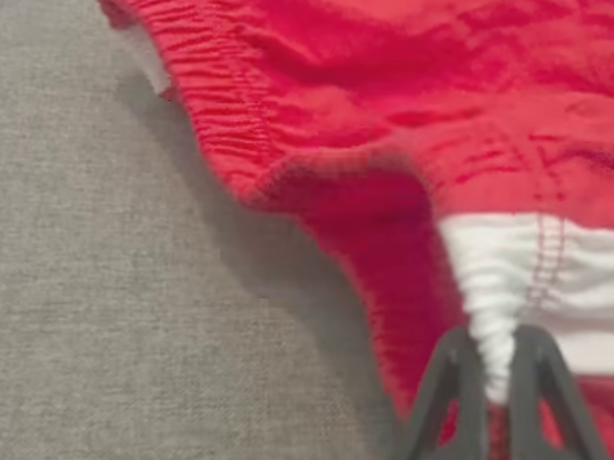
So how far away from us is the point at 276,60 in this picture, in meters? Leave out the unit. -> 0.204
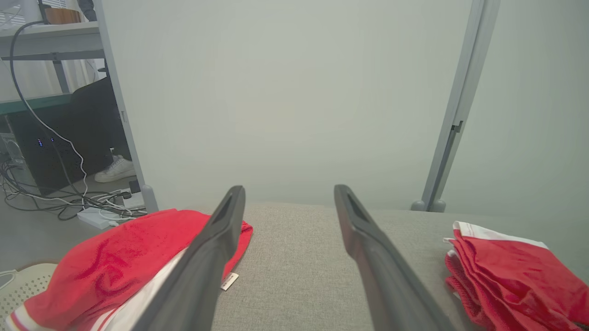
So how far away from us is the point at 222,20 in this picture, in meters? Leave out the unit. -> 0.582
